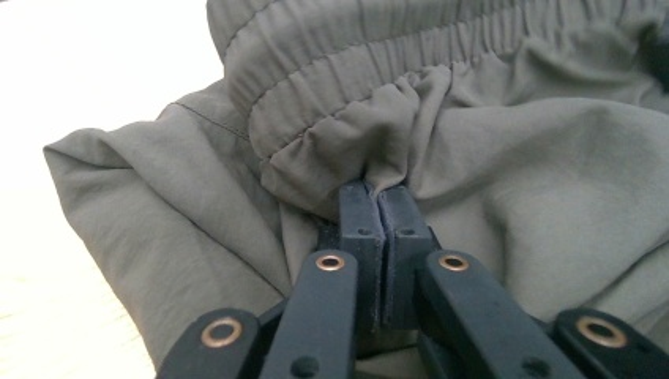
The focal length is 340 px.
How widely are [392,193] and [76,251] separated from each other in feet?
0.39

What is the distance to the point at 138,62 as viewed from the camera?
19.6cm

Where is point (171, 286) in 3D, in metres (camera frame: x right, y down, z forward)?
(-0.044, 0.026, 0.091)

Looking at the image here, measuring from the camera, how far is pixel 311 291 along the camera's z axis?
0.06 metres

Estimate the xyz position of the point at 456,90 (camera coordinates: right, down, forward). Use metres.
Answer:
(0.037, -0.030, 0.105)

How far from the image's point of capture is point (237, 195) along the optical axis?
0.10 m

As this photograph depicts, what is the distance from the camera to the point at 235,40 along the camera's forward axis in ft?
0.30

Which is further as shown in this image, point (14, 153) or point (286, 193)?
point (14, 153)

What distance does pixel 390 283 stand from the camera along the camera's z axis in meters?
0.08

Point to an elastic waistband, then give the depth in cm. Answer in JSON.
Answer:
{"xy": [379, 54], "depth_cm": 9.6}

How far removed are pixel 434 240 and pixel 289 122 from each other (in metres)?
0.05

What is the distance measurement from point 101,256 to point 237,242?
0.04 meters

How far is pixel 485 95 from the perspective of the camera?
10.9cm

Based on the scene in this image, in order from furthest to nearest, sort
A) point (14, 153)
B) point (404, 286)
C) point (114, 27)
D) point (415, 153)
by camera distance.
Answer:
point (114, 27)
point (14, 153)
point (415, 153)
point (404, 286)

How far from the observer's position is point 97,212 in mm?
107

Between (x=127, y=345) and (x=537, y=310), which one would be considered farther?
(x=127, y=345)

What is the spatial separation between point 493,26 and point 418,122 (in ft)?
0.13

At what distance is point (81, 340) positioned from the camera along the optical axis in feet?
0.35
